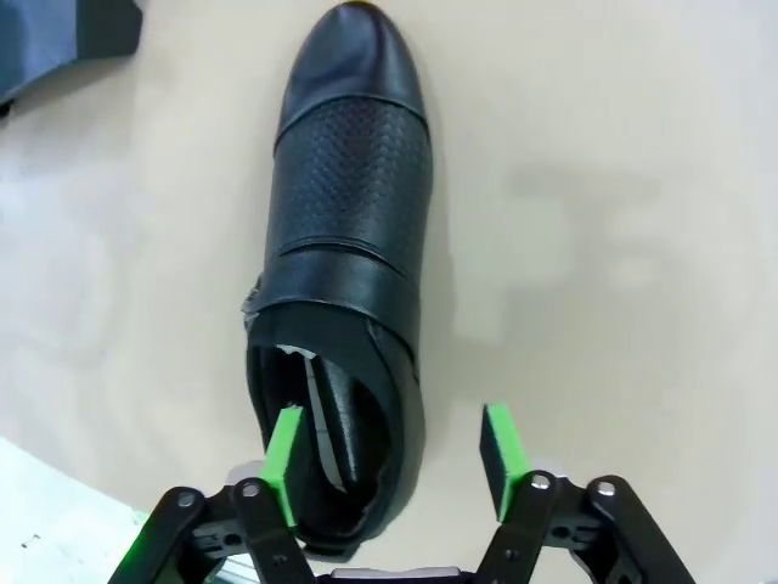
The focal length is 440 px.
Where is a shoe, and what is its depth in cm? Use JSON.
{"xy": [331, 309], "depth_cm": 15.9}
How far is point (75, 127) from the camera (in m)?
0.287
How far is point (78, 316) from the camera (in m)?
0.321
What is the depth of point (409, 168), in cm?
18.8
